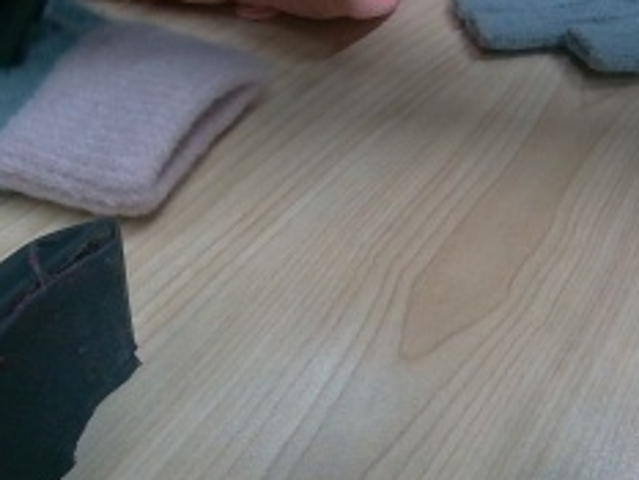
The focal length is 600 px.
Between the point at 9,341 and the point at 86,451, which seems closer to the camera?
the point at 9,341

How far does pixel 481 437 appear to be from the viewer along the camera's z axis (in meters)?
0.128

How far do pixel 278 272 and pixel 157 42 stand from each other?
10.0cm

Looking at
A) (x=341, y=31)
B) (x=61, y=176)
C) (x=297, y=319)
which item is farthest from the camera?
(x=341, y=31)

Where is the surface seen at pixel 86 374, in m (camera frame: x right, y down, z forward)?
(-0.031, 0.018, 0.082)

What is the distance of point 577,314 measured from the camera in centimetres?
14.9

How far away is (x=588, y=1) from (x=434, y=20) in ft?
0.219

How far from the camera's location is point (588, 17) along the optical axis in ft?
0.784

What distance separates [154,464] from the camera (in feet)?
0.416

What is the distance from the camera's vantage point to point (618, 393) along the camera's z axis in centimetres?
13.3

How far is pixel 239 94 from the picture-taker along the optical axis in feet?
0.678

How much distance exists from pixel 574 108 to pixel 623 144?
0.024m

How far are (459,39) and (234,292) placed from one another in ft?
0.514

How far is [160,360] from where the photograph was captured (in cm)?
14.5

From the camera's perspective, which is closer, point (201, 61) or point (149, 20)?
point (201, 61)

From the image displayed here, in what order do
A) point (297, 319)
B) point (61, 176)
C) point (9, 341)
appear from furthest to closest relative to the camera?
point (61, 176), point (297, 319), point (9, 341)

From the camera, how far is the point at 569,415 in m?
0.130

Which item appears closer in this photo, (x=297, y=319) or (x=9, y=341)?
(x=9, y=341)

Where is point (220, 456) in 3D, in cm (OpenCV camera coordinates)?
(-2.0, 4.5, 12.7)

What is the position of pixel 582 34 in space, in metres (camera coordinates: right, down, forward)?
(0.105, -0.082, 0.229)

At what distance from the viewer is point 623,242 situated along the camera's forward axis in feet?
0.540

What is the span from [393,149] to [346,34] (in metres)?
0.081

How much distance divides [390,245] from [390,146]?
0.045 meters
